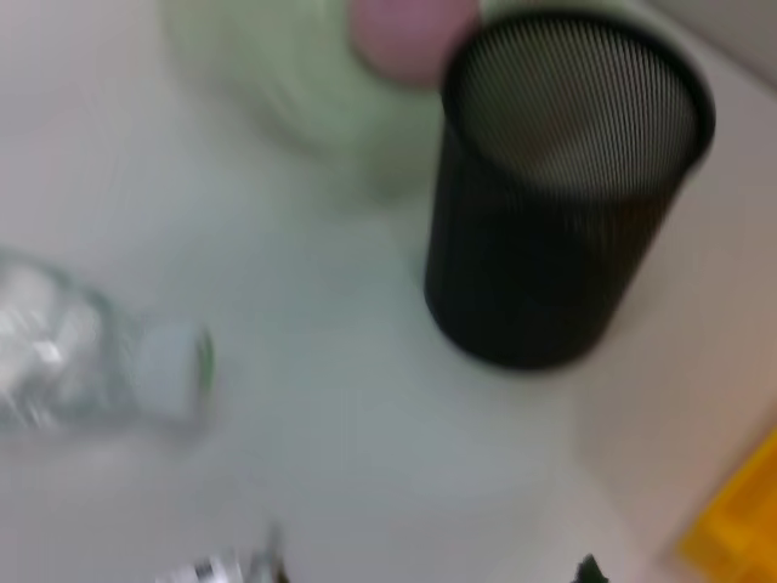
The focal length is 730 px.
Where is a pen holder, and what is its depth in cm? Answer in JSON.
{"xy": [565, 231], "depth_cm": 22.6}
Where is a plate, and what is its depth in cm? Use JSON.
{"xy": [279, 90], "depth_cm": 38.2}
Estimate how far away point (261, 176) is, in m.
0.363
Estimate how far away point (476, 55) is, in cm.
25.8
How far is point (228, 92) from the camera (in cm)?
39.5
